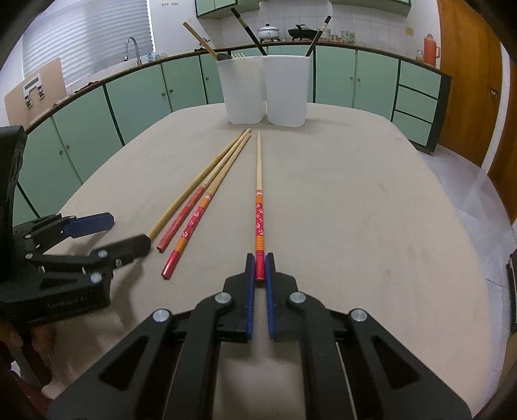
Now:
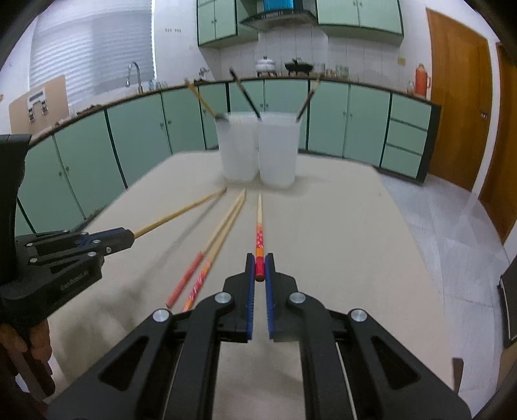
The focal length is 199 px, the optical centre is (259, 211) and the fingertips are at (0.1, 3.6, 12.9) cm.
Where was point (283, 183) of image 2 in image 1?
[292, 125]
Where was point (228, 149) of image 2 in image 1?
[233, 91]
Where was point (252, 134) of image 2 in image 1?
[258, 73]
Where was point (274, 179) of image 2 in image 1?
[283, 121]
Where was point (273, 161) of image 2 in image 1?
[282, 100]
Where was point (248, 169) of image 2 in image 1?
[254, 112]
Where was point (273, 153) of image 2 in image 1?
[281, 91]
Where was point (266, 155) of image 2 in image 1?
[274, 94]
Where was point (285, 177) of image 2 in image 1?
[295, 119]
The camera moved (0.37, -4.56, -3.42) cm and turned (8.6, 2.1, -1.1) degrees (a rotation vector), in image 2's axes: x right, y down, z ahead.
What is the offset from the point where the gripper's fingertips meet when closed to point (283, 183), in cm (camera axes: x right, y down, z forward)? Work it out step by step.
In image 1: (292, 125)
Lens distortion: too large to triangulate
Depth by eye: about 35.6 cm
Right of the camera: about 4.3 cm
Down from the camera: about -5.2 cm
From the fingertips = (right, down, depth) - fingertips = (4.3, -5.2, 35.6) - (0.1, 3.6, 12.9) = (4.2, -8.8, 22.7) cm
If I closed now, would that point be between the fingertips? no
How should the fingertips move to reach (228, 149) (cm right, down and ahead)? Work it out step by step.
In image 1: (233, 91)
Lens distortion: too large to triangulate
Depth by eye: about 34.3 cm
Right of the camera: about -5.5 cm
Down from the camera: about -11.2 cm
From the fingertips = (right, down, depth) - fingertips = (-5.5, -11.2, 34.3) - (0.1, 3.6, 12.9) = (-5.6, -14.8, 21.4) cm
If I closed now, would that point be between the fingertips? no
